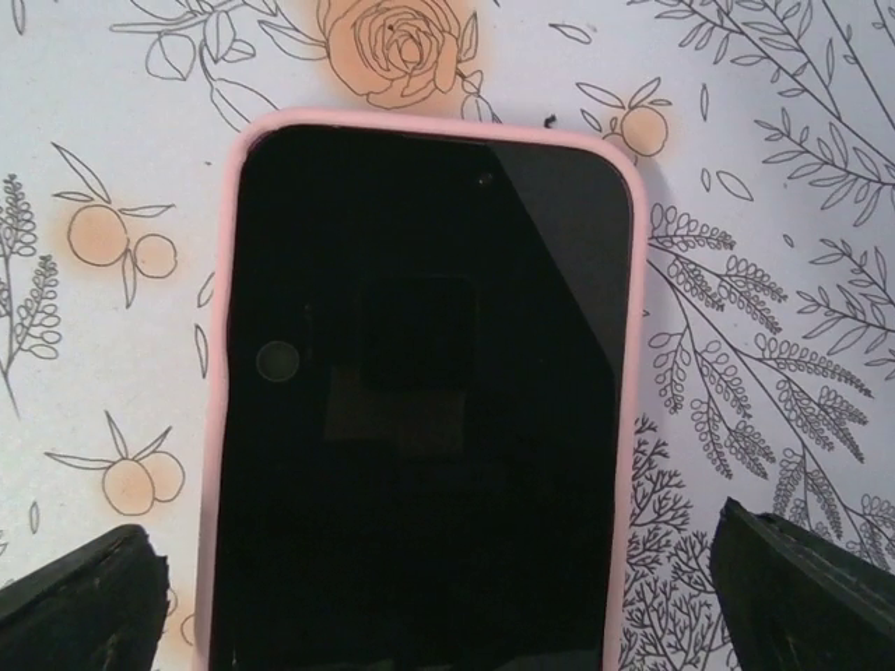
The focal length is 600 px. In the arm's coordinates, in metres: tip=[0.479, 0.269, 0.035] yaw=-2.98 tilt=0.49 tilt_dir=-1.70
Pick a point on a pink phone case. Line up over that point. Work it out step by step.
Pink phone case: pixel (290, 118)
Going straight down, the gripper lands at: (439, 526)
Offset right in the image ≈ -0.026 m
Offset up in the image ≈ 0.073 m
Image right, in the arm's axes = (cos(yaw), sin(yaw)) = (cos(-2.98), sin(-2.98)) = (-0.987, -0.161)
Image up, in the arm's axes = (-sin(yaw), cos(yaw)) = (0.161, -0.987)
Move = offset right · image right + offset up · image up = -0.026 · (-0.987, -0.161) + 0.073 · (0.161, -0.987) = (0.037, -0.068) m
Goal = tip + move = (0.479, 0.269) + (0.037, -0.068) = (0.516, 0.201) m
Distance to move = √(0.037² + (-0.068)²) = 0.077 m
Lined up to begin with (within 0.02 m)? 0.077 ≥ 0.02, so no
